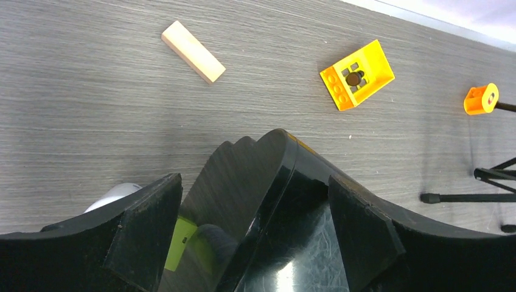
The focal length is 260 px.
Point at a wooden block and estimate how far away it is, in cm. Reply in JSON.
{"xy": [177, 38], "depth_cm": 28.9}
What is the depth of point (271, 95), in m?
0.347
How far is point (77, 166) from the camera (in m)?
0.259
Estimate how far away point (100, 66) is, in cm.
27.0
